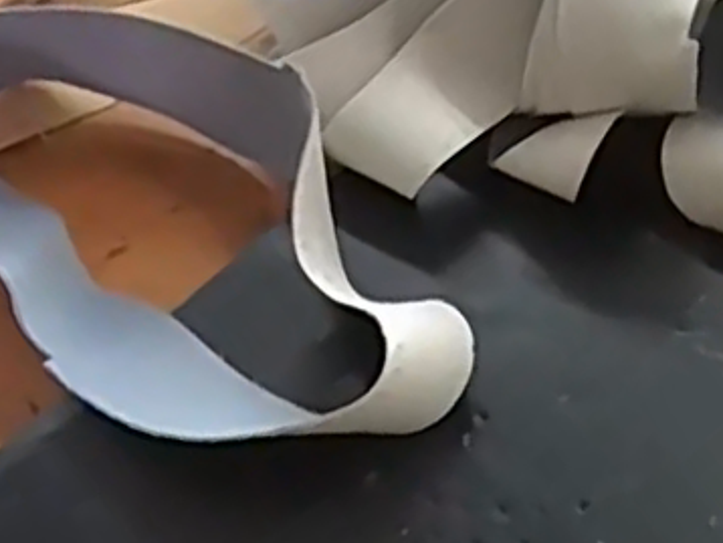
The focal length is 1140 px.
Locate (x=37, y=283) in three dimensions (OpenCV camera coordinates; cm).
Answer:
(-11.9, 0.4, 44.3)

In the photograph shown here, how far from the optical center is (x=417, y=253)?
0.45 meters

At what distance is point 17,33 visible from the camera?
0.49 m

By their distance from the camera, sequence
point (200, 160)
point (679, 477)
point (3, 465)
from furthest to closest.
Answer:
point (200, 160)
point (3, 465)
point (679, 477)

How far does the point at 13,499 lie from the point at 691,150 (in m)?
0.27

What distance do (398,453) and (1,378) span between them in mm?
167

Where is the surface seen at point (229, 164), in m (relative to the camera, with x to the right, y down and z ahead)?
(-0.057, -0.047, 0.506)

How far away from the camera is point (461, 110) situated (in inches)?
17.19

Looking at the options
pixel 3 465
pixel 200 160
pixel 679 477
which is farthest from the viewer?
pixel 200 160

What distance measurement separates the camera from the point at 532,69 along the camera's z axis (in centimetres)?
41.8

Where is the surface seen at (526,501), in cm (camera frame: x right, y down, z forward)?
(5.4, 7.6, 37.5)

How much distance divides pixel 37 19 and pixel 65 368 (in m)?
0.15

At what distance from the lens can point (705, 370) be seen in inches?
15.41

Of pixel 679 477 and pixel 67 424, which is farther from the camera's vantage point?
pixel 67 424

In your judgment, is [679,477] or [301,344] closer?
[679,477]

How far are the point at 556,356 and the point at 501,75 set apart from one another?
109mm

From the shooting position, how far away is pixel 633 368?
0.40m

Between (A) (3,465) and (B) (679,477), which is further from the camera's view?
(A) (3,465)

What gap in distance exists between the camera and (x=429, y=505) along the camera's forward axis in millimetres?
381

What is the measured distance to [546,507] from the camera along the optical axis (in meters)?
0.37

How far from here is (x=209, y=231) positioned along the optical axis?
1.601 feet

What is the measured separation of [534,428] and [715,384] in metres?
0.07

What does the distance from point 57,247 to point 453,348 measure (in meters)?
0.18
